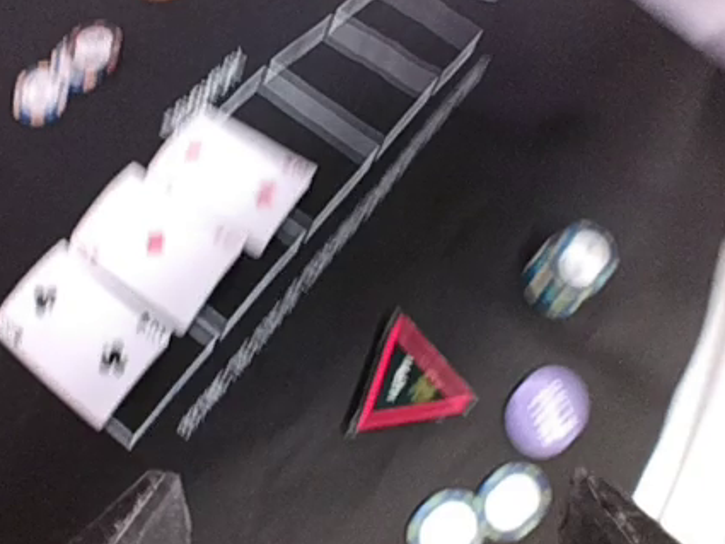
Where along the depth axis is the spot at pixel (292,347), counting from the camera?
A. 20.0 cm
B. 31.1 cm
B
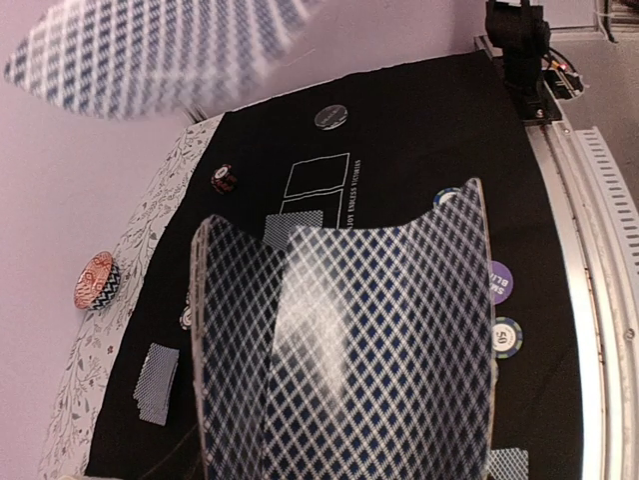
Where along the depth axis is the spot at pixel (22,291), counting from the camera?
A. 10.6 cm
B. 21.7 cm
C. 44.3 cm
C
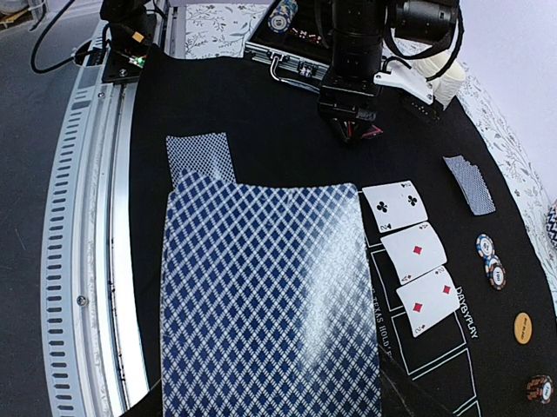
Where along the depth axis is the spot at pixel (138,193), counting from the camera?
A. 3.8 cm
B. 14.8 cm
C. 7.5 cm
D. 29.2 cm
D
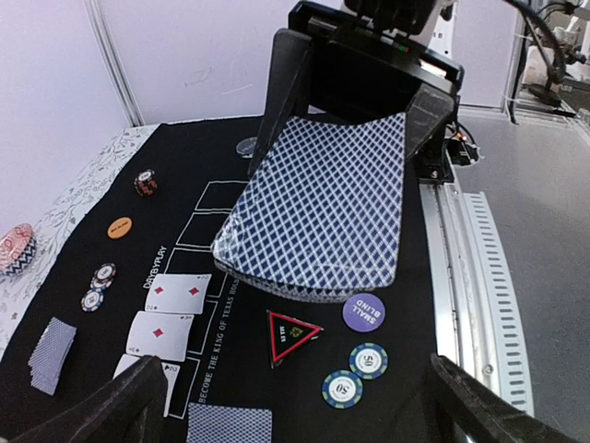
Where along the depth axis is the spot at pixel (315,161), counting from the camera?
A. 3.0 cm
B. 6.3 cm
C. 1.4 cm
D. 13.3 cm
D
